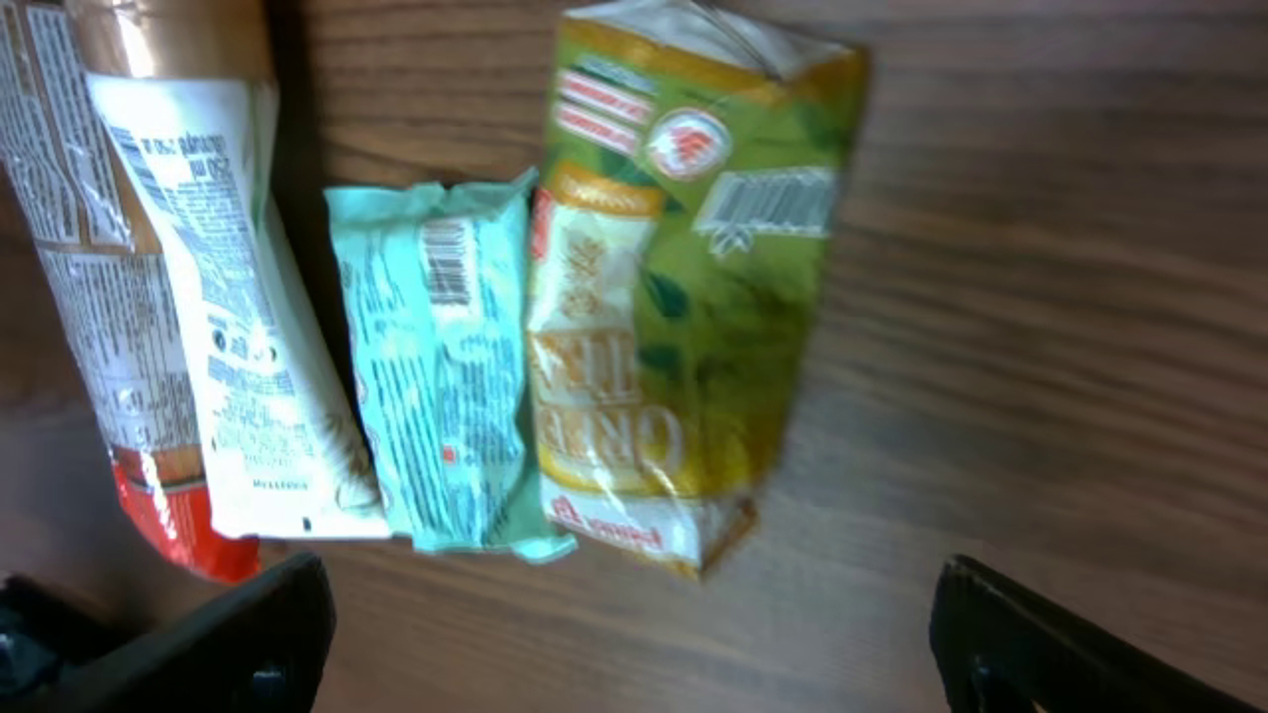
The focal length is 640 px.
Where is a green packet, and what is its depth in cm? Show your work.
Pixel: (428, 240)
Opposite edges: (430, 184), (468, 549)
Span in the image = √((468 − 430)² + (549 − 184)²) = 367 px
True span ≈ 11.7 cm
Depth = focal length × true span / span in the image = 640 × 11.7 / 367 = 20.4 cm
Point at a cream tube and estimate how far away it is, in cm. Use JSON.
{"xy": [183, 88], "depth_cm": 17.4}
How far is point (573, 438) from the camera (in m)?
0.157
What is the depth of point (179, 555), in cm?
28.1
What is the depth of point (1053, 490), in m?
0.170
